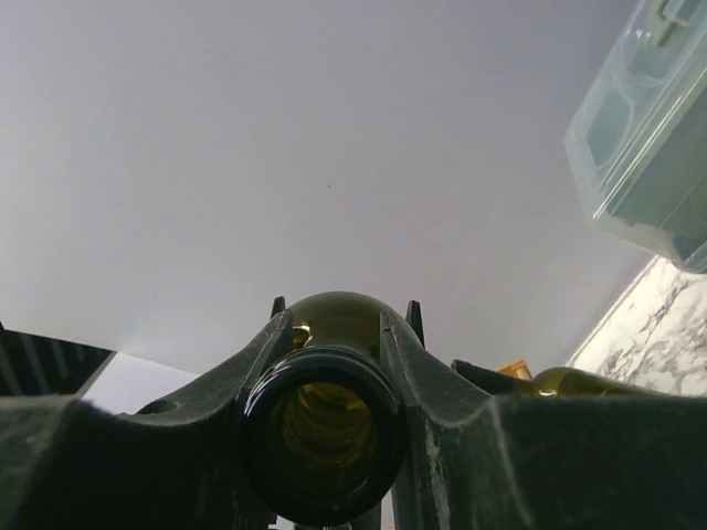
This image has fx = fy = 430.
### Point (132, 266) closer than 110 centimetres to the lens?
yes

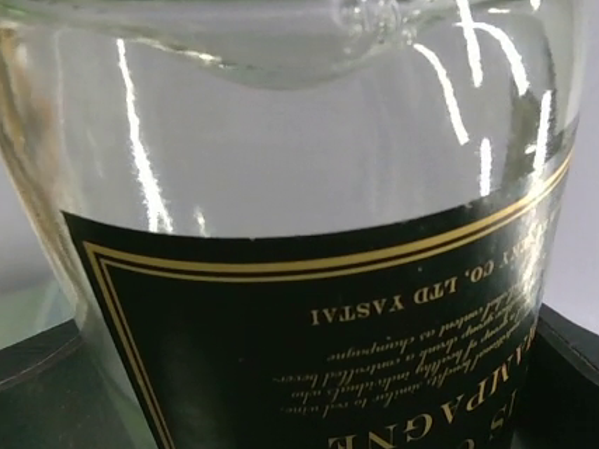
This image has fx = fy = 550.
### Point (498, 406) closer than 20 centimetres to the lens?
yes

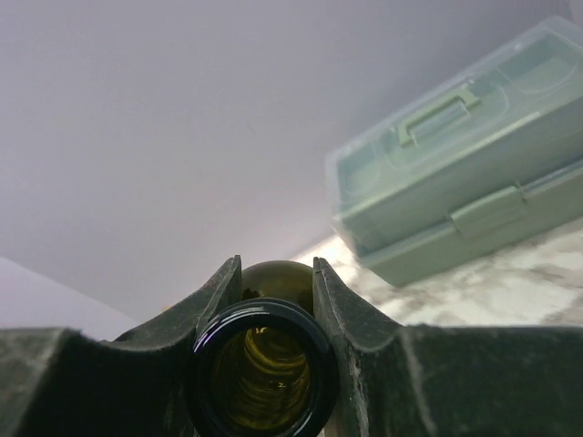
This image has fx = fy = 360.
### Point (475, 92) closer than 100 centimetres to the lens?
yes

